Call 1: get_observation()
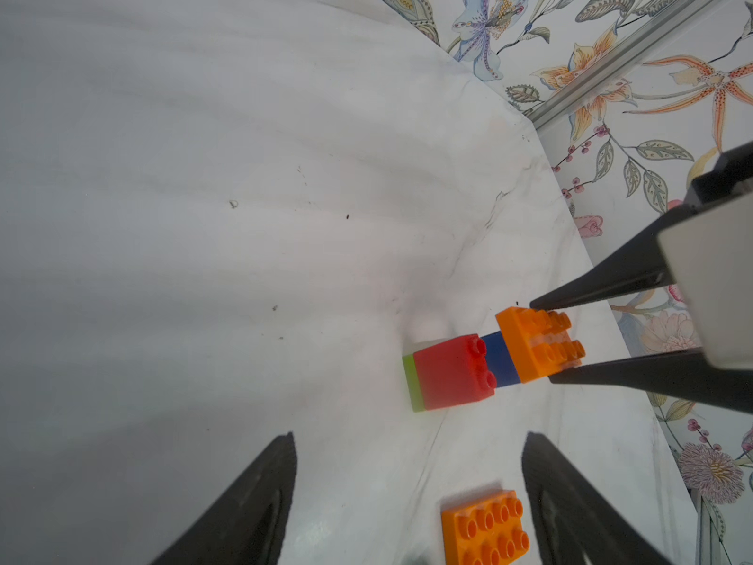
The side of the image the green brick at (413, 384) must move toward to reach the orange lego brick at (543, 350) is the right.
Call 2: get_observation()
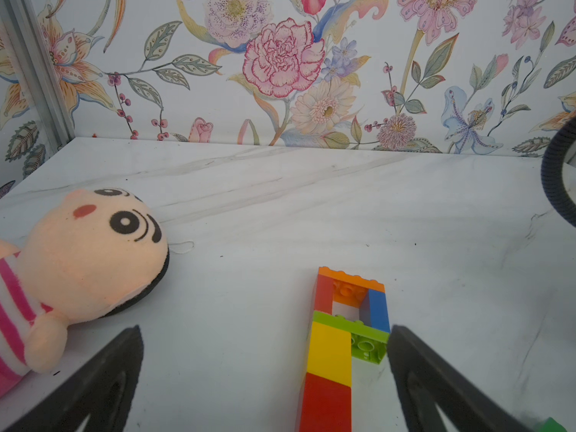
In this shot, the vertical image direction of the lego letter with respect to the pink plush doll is down.
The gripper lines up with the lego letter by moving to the right.
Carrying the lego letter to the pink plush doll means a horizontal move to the left in the frame.
